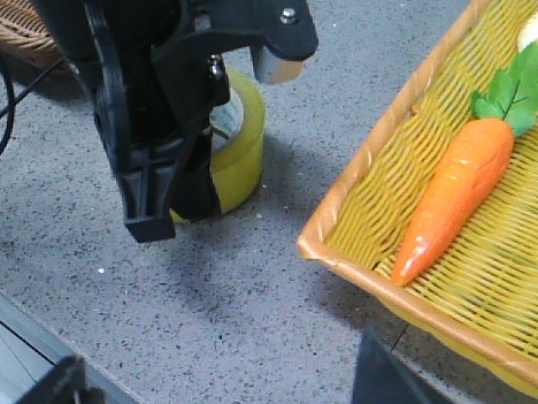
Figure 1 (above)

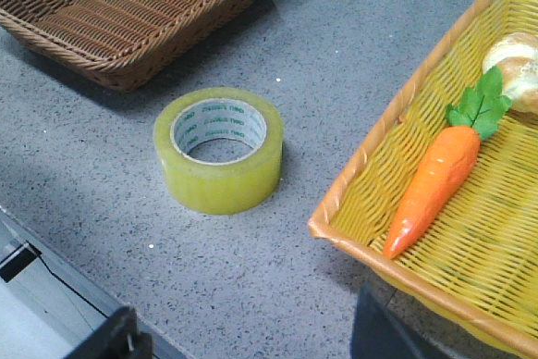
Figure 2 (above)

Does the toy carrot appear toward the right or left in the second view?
Right.
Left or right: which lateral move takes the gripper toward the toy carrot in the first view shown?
Right.
